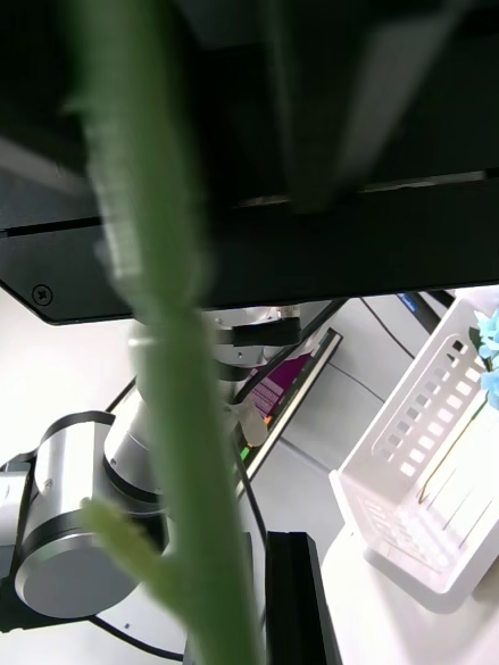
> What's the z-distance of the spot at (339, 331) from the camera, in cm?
about 226.9 cm
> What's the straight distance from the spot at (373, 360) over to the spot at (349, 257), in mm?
about 2262 mm
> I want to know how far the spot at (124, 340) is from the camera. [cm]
about 228.3 cm
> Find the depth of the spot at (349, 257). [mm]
about 83 mm
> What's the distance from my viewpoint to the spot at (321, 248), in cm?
about 8.3 cm
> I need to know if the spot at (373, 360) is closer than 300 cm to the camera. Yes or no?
yes
